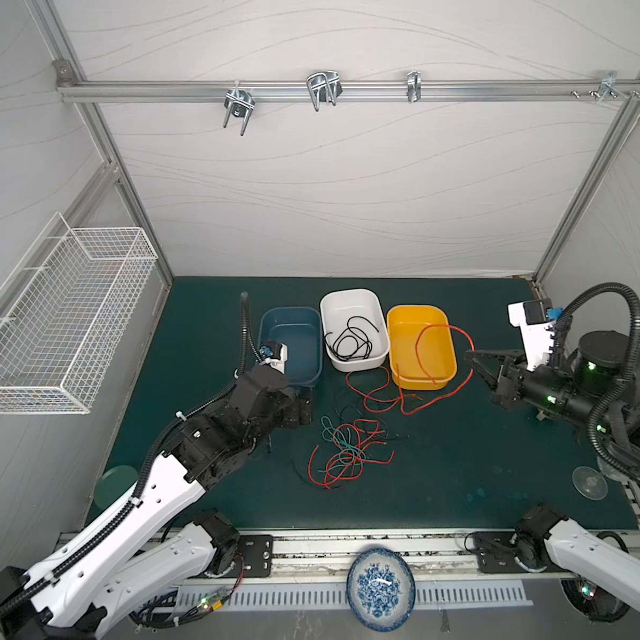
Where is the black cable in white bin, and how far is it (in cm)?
(354, 344), 106.8 cm
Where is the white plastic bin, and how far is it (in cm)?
(354, 322), 111.7 cm
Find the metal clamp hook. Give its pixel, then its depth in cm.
(238, 102), 81.1 cm
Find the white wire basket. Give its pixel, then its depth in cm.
(46, 341), 69.1 cm
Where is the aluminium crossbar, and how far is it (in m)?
(67, 90), 0.780 m
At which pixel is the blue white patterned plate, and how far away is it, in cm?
(382, 589), 71.0 cm
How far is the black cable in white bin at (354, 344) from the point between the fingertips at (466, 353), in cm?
48.8
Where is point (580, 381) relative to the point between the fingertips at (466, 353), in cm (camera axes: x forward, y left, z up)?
-16.4, -7.5, -1.4
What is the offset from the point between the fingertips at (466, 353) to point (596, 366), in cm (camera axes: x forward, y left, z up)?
-18.9, -7.7, 0.6
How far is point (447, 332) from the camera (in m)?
1.028
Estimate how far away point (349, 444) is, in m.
0.888
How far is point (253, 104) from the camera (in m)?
0.810
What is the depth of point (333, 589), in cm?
72.0
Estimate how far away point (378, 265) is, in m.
1.226
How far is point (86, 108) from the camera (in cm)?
83.6
